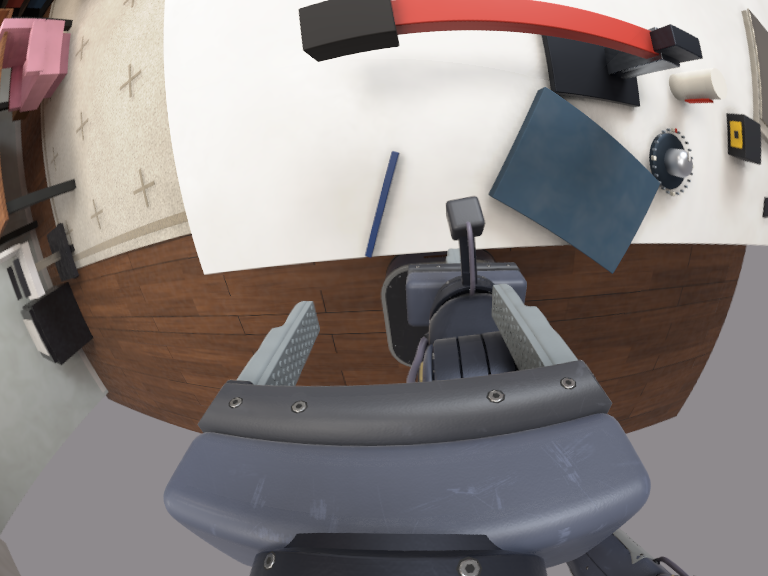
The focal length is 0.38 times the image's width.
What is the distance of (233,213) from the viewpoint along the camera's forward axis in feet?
1.623

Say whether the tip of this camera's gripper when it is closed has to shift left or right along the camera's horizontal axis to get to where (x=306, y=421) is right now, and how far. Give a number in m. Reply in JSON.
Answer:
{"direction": "left", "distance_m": 0.030}

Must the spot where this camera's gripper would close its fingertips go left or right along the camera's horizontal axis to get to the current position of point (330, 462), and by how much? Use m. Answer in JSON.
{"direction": "left", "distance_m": 0.022}

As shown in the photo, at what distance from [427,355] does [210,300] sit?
1.738 meters

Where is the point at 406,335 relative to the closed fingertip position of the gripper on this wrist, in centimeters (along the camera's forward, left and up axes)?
(99.0, -7.9, -17.8)

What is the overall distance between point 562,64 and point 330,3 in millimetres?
347

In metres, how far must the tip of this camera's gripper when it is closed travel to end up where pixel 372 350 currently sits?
1.402

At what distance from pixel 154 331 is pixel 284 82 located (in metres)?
2.243

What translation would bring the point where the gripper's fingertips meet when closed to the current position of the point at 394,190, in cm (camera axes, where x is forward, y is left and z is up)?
(28.3, -0.6, 16.6)

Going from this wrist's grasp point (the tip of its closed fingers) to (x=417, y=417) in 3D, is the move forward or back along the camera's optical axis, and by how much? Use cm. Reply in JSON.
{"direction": "back", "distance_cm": 10.0}

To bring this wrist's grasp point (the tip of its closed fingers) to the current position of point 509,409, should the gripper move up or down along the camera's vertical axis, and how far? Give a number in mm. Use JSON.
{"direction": "down", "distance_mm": 17}

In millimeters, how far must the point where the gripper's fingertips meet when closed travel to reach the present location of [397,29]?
295

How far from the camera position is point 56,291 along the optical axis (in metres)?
1.623

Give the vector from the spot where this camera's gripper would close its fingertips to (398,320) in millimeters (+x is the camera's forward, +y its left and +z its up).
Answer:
(963, -45, -114)

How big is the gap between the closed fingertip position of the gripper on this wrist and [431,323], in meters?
0.058

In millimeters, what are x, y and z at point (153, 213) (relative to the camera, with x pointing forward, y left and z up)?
(1311, 1363, 441)

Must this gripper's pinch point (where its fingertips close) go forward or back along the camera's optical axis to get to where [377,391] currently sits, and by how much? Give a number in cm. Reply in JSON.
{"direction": "back", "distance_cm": 9.0}

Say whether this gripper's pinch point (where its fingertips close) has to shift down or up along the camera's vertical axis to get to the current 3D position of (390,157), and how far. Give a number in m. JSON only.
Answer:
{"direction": "up", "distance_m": 0.210}

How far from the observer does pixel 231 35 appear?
33.7 cm

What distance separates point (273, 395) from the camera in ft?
0.246
